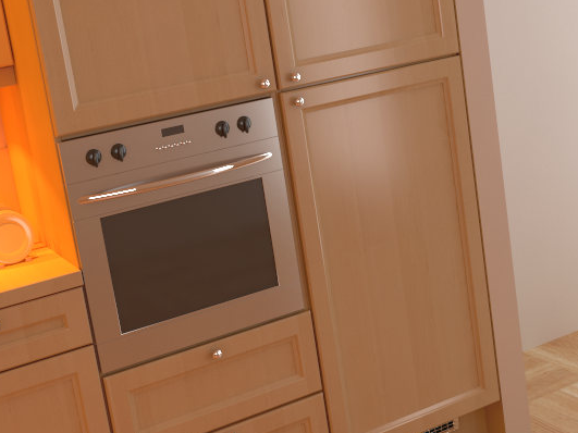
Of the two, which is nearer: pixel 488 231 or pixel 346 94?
pixel 346 94

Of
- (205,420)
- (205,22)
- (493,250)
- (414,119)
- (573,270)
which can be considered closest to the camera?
(205,22)

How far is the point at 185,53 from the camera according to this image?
7.81ft

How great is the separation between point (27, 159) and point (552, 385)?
6.72 feet

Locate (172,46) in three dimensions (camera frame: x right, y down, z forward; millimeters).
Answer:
(-288, -421, 2360)

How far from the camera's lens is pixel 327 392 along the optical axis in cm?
271

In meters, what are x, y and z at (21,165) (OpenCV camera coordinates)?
(-0.75, -0.14, 2.67)

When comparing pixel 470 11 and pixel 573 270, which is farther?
pixel 573 270

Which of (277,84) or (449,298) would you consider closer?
(277,84)

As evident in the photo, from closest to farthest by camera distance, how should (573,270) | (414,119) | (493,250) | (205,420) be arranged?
(205,420)
(414,119)
(493,250)
(573,270)

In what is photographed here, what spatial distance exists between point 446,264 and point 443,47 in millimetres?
637

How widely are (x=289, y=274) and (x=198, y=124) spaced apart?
1.60ft

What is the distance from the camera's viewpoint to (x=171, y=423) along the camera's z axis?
2.51 metres

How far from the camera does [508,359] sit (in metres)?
3.01

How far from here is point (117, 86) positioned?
90.9 inches

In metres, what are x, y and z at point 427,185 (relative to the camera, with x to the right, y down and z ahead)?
(0.40, -0.09, 2.79)

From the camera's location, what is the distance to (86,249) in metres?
2.33

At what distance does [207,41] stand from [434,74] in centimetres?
70

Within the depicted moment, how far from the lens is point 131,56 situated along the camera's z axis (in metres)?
2.31

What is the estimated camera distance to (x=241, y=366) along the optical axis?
2.58 metres

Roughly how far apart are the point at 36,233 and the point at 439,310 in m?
1.18

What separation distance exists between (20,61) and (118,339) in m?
0.74

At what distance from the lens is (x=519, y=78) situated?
3.65m
